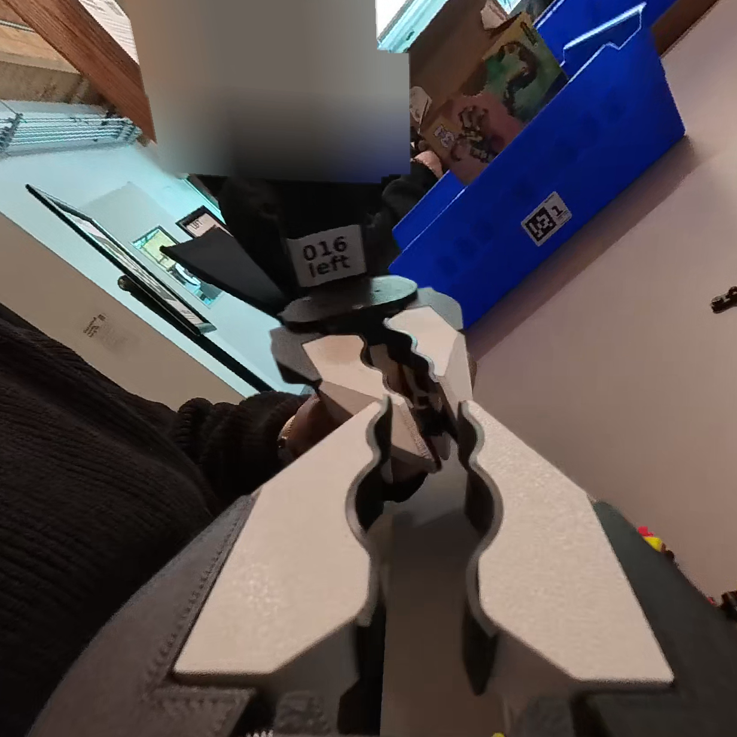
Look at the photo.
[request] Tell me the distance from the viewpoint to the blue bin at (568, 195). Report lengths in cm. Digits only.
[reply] 45
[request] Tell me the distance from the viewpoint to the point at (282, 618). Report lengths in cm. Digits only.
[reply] 7
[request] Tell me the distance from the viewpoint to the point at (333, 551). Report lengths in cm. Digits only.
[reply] 8
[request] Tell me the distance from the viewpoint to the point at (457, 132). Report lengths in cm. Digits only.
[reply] 54
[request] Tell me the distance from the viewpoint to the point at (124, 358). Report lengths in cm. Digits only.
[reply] 430
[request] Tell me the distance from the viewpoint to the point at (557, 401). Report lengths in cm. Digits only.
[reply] 30
